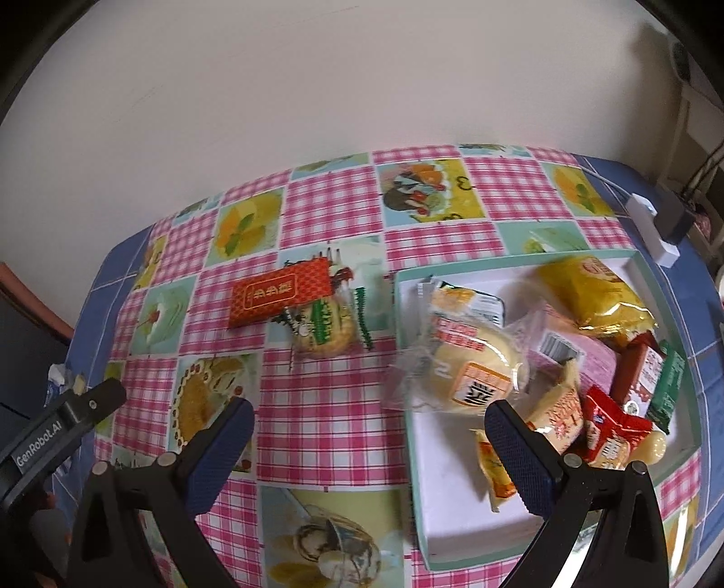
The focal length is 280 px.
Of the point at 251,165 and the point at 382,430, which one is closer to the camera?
the point at 382,430

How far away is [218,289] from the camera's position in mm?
303

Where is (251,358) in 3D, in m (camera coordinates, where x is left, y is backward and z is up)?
(0.110, -0.249, -0.038)

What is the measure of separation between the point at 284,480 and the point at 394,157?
1.316 ft

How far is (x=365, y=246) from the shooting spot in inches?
11.35

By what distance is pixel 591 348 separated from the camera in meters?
0.16

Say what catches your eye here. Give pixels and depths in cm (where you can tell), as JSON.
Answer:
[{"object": "wrapped bun", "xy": [471, 371], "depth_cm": 14.0}, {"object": "shallow box", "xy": [457, 480], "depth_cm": 16.8}, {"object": "clear green-trimmed biscuit packet", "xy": [327, 328]}, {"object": "red snack packet", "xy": [279, 294], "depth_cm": 26.6}, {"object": "yellow bag", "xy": [593, 294], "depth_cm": 15.6}]

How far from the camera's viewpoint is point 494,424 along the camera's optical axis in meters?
0.09

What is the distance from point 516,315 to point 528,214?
0.15 meters

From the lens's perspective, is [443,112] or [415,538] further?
[443,112]

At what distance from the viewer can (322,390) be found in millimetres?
223

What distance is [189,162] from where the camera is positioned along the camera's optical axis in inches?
13.58

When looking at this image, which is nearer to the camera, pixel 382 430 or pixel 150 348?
pixel 382 430

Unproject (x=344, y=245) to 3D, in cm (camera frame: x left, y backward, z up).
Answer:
(2.4, -29.5, 7.9)

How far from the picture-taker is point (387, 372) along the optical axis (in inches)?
8.74

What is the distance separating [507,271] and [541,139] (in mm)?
309

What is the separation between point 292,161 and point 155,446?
0.43 m

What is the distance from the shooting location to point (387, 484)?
0.588ft
